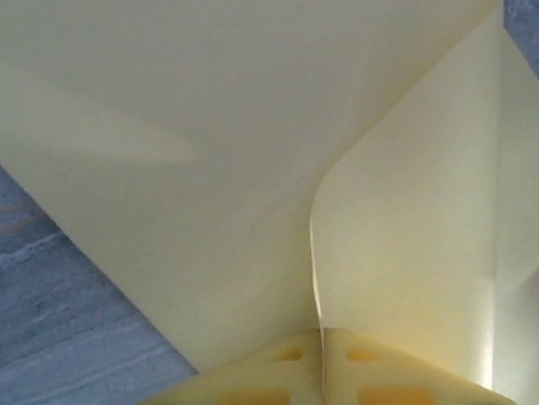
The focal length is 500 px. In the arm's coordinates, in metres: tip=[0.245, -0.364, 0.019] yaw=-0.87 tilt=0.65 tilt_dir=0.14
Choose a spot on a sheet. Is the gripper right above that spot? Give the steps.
Sheet: at (284, 71)
Spot straight below the gripper: (316, 355)
Error right in the picture ≈ -0.007 m
Error up in the picture ≈ 0.055 m
Picture right, in the arm's axes = (cos(yaw), sin(yaw)) = (cos(-0.87), sin(-0.87)) = (0.645, -0.764)
Picture up, in the arm's axes = (-sin(yaw), cos(yaw)) = (0.764, 0.645)
Move = error right × picture right + error up × picture up = -0.007 × (0.645, -0.764) + 0.055 × (0.764, 0.645) = (0.038, 0.041) m
Goal = tip + move = (0.245, -0.364) + (0.038, 0.041) = (0.283, -0.323) m
Length of the move = √(0.038² + 0.041²) = 0.056 m
Lined up (within 0.02 m)? 0.056 ≥ 0.02, so no
